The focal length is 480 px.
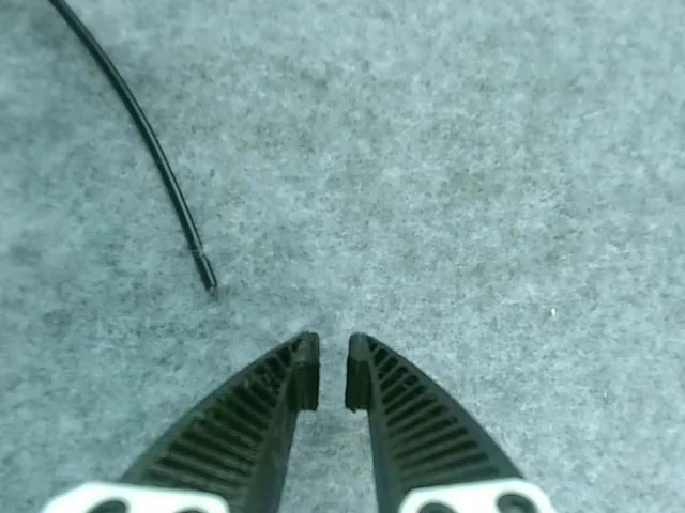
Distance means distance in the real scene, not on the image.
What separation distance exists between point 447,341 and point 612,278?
52 mm

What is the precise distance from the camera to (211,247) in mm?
137

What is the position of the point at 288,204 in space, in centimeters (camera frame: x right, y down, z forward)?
(-1.9, -1.5, 13.9)

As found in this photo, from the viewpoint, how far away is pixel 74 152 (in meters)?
0.137

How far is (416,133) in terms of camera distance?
142 millimetres

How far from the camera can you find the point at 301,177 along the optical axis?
5.51 inches

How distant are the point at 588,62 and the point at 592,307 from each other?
0.075 meters

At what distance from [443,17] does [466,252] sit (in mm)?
72

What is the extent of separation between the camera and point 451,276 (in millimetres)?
140

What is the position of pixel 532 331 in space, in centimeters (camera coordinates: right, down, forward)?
(5.1, 2.2, 14.0)

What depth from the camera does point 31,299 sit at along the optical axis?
0.133 m

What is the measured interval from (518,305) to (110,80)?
0.134 metres

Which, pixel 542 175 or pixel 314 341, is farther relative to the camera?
pixel 542 175

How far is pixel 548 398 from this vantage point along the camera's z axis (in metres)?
0.138

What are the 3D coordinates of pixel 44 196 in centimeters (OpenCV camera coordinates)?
(-8.7, -1.7, 13.6)

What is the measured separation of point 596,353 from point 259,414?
0.322 ft

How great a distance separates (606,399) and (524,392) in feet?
0.076

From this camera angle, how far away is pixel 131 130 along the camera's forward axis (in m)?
0.139

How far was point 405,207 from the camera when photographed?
141 mm
